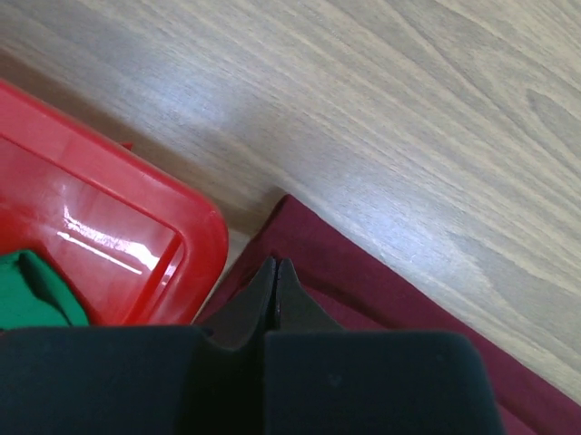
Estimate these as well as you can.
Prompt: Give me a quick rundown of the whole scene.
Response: A dark gripper at the bottom of the frame is over a piece of maroon fabric on a wood-grain surface. To the left is a red plastic container with something green in it. The upper right is mostly bare surface.

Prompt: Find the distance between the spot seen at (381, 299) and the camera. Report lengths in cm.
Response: About 21.6cm.

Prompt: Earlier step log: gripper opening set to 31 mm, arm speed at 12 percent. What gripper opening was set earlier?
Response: The gripper opening was set to 31 mm.

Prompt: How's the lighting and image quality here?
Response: Adequately lit, slightly soft, some glare

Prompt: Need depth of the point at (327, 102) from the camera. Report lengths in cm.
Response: About 18.9cm.

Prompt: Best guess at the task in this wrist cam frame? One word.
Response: Folding

